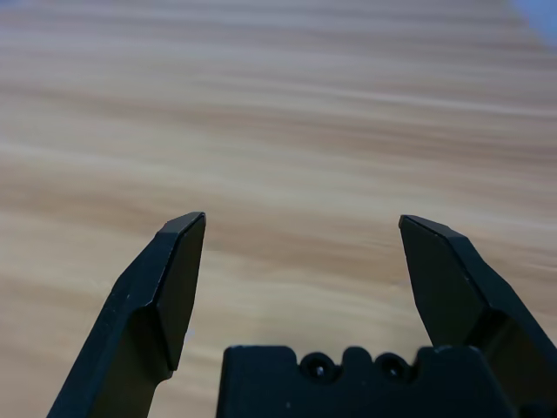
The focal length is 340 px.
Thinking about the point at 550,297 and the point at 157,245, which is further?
the point at 550,297

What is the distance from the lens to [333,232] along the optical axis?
0.900 ft

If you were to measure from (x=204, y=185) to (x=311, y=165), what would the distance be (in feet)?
0.33

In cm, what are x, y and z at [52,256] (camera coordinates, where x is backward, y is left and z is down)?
(-28.1, 18.2, 4.0)

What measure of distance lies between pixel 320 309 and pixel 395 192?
0.13 metres

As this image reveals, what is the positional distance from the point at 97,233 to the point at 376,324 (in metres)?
0.24

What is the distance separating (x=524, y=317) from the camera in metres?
0.07

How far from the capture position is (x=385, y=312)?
21.9 cm

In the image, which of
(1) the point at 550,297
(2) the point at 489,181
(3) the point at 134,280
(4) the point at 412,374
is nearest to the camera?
(4) the point at 412,374

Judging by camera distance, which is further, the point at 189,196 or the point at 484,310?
the point at 189,196

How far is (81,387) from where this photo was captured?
0.06 m

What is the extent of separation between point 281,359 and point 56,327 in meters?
0.23

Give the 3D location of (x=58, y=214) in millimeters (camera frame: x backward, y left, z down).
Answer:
(-314, 198, 6)

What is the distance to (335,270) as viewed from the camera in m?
0.25

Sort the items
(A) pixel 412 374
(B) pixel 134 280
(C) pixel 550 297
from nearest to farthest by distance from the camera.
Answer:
(A) pixel 412 374 < (B) pixel 134 280 < (C) pixel 550 297

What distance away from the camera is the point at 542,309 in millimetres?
210

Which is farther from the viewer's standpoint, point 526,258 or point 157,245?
point 526,258

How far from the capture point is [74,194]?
328 millimetres

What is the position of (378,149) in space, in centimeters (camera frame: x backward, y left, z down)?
(-31.5, -9.6, -5.4)

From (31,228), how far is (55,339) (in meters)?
0.13

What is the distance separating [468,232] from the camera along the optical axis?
257 millimetres

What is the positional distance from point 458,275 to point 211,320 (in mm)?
173

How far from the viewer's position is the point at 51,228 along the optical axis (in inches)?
11.97
